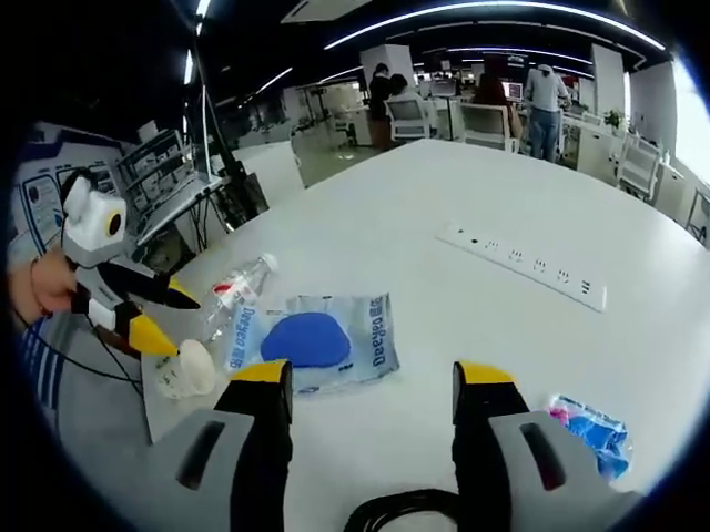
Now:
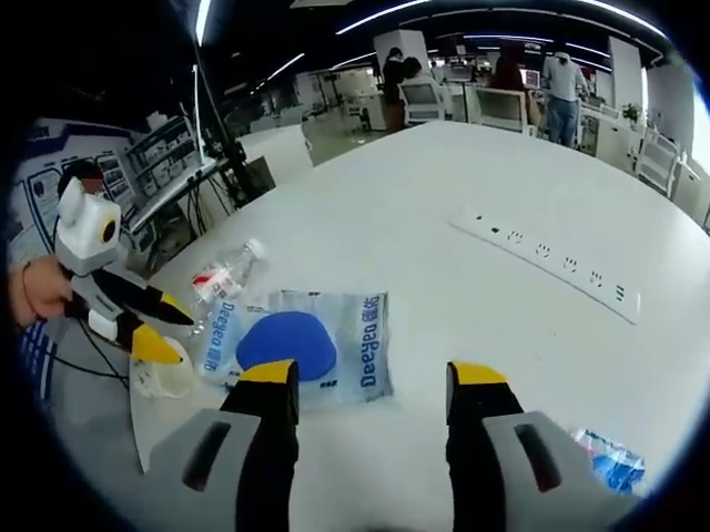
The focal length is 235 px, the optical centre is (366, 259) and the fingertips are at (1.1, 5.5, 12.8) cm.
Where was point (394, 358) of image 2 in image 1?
[398, 344]
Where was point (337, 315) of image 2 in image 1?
[348, 313]
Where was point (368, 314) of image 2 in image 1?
[375, 310]
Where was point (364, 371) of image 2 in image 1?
[375, 354]
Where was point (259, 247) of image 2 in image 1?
[272, 259]
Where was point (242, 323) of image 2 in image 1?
[263, 324]
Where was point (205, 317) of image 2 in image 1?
[227, 321]
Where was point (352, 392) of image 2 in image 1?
[366, 371]
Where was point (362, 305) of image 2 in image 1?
[368, 304]
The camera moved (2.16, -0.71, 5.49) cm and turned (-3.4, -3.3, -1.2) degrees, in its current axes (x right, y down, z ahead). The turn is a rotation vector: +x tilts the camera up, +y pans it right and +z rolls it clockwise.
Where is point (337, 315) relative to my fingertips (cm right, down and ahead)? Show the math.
Same point in image 1: (348, 313)
Lens distortion: small
With the camera's turn undone = (348, 313) rotated by (3.4, 3.3, 1.2) degrees = (361, 298)
Parallax in x = 361 - 337 = 24 px
Pixels from centre = 361 - 366 = -5 px
Depth = (focal length * move right - pixels from centre * move ahead) / parallax = (235 * 2.16 - (-5) * 5.49) / 24 = (507.6 - (-27.45)) / 24 = 535.05 / 24 = 22.3 cm
Right of the camera ~ -2.8 cm
Down from the camera ~ 5.5 cm
Offset = (right, down, depth) - fingertips = (-2.8, 5.5, 22.3) - (1.1, 5.5, 12.8) = (-3.9, 0.0, 9.5) cm
Is that point where the fingertips would close? no
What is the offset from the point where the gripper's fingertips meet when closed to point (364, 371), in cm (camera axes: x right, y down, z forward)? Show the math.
Same point in image 1: (375, 354)
Lens distortion: too large to triangulate
Estimated depth ~ 17.0 cm
Right of the camera ~ -0.2 cm
Down from the camera ~ 8.9 cm
Offset = (right, down, depth) - fingertips = (-0.2, 8.9, 17.0) - (1.1, 5.5, 12.8) = (-1.3, 3.4, 4.2) cm
Is that point where the fingertips would close? no
